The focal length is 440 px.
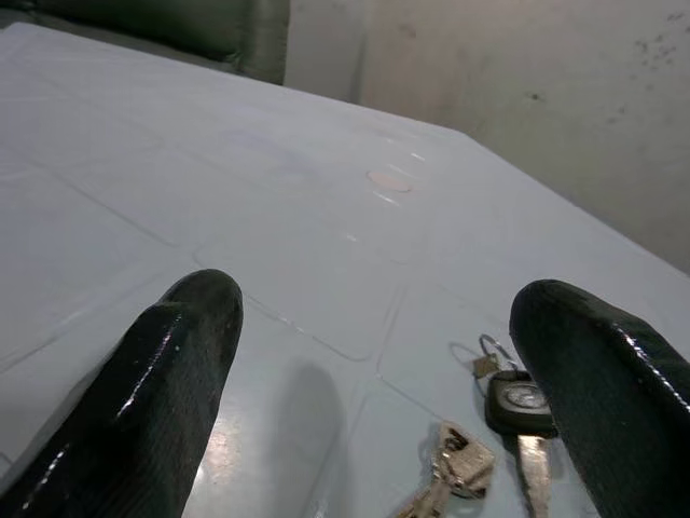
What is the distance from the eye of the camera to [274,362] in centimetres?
17.6

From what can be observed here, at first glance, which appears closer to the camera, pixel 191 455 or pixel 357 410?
pixel 191 455

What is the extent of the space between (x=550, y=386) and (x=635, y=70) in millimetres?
1030

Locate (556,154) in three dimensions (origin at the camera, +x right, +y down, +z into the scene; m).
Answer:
(0.456, -0.231, 0.984)

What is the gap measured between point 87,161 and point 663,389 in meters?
0.317

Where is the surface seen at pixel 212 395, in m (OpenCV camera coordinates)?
(-0.027, 0.027, 0.084)

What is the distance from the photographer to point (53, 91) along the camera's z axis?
37.9 cm

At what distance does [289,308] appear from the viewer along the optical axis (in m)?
0.211

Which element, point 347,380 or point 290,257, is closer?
point 347,380

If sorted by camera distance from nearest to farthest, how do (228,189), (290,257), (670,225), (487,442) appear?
(487,442)
(290,257)
(228,189)
(670,225)

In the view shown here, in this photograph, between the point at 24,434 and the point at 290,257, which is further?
the point at 290,257

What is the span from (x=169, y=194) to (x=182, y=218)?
0.105 feet

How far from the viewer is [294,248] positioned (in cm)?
26.6

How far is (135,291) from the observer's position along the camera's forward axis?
0.613 feet

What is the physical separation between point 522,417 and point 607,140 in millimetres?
904

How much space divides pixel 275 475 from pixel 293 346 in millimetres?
61

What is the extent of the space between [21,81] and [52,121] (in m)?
0.099

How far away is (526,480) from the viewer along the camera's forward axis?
0.170 meters

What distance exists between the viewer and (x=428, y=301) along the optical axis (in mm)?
259

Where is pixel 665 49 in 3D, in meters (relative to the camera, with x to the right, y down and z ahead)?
(0.600, -0.402, 0.845)

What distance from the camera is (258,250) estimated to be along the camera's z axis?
24.9 centimetres

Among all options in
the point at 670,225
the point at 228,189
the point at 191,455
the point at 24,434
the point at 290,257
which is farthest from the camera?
the point at 670,225

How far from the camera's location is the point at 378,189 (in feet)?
1.398
